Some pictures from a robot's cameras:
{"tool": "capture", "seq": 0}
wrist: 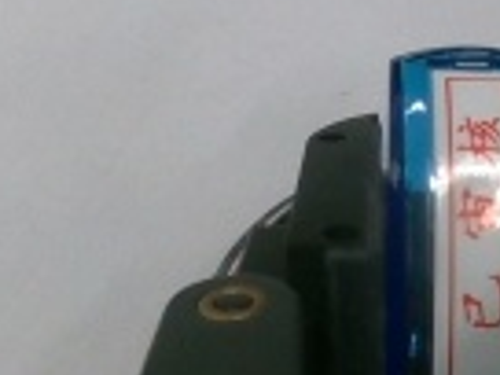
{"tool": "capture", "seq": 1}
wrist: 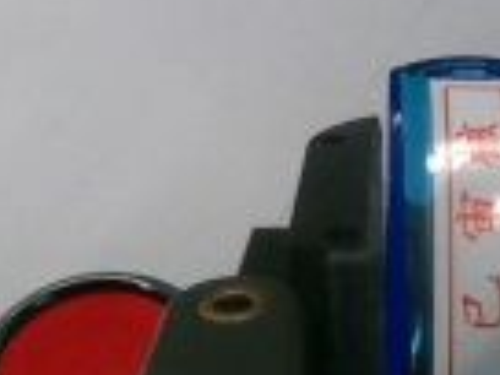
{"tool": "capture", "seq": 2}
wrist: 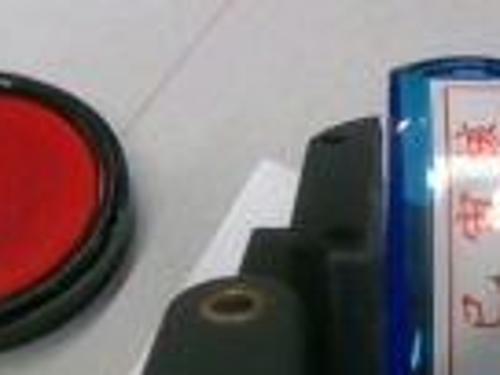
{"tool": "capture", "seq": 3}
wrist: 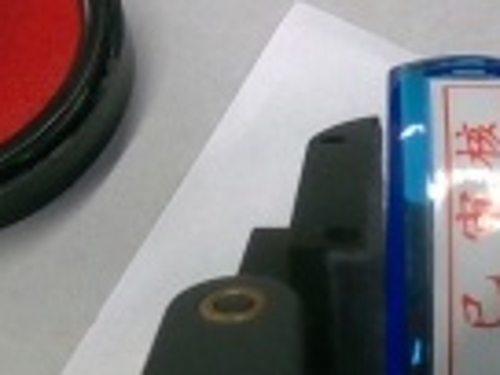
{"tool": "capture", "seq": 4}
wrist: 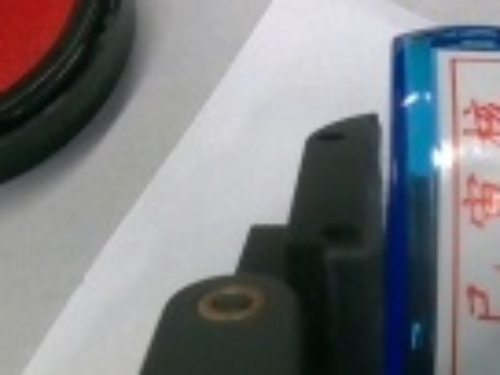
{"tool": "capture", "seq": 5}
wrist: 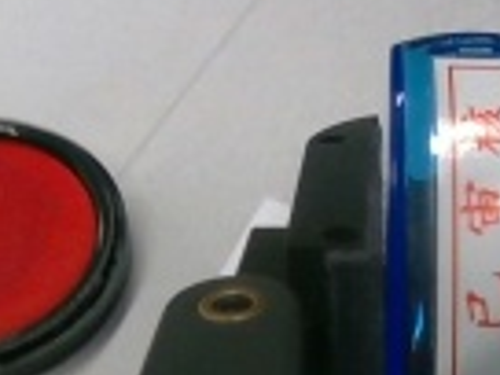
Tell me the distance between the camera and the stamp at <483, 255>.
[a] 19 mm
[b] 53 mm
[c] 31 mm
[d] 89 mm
d
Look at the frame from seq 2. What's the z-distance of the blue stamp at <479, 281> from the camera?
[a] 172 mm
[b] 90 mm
b
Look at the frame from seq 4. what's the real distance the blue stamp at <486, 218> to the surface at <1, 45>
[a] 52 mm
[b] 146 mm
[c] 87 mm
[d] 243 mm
c
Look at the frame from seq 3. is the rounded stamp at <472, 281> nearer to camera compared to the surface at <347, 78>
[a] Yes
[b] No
a
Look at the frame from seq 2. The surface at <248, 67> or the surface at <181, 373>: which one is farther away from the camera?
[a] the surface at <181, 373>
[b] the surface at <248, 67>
b
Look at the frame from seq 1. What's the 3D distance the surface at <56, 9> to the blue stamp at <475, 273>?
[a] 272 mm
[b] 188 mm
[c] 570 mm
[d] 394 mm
a
